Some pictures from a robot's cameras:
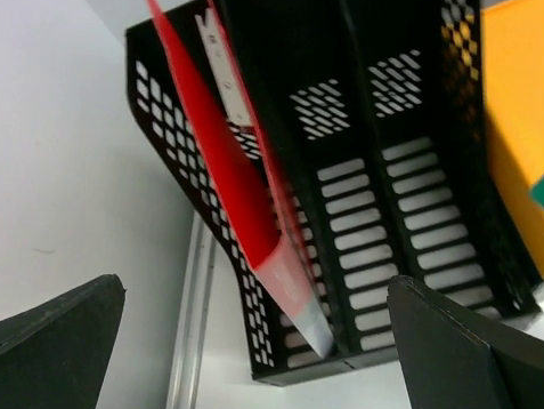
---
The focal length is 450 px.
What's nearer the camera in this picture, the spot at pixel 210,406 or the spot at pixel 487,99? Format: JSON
{"answer": "spot at pixel 487,99"}
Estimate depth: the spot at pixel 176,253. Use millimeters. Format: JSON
{"answer_mm": 674}
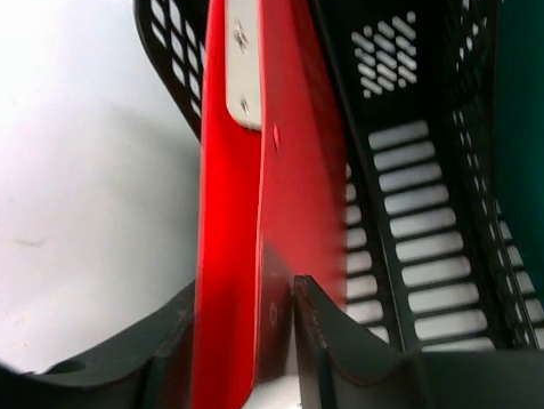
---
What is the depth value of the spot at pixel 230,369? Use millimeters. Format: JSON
{"answer_mm": 115}
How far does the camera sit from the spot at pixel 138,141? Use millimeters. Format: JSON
{"answer_mm": 493}
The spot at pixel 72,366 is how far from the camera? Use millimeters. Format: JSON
{"answer_mm": 73}
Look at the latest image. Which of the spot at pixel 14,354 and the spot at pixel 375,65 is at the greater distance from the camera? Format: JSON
{"answer": "spot at pixel 375,65"}
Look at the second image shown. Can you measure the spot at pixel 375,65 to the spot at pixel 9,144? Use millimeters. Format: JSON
{"answer_mm": 296}
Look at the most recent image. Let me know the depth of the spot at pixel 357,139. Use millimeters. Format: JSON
{"answer_mm": 435}
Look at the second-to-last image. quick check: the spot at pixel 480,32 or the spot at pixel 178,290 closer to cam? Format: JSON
{"answer": "spot at pixel 480,32"}
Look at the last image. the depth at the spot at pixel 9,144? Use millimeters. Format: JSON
{"answer_mm": 337}
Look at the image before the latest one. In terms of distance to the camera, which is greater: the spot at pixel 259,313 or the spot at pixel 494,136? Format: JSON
{"answer": "spot at pixel 259,313"}
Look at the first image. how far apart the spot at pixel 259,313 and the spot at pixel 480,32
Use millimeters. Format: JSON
{"answer_mm": 320}
